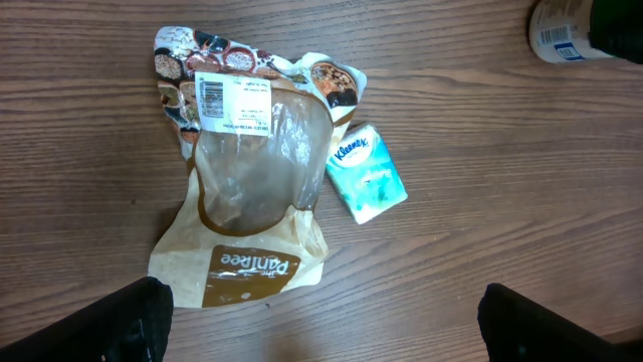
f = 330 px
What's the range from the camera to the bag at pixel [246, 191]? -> ~24.7 cm
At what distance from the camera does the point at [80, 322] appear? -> ~6.6 cm
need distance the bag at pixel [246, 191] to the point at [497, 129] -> ~25.5 cm
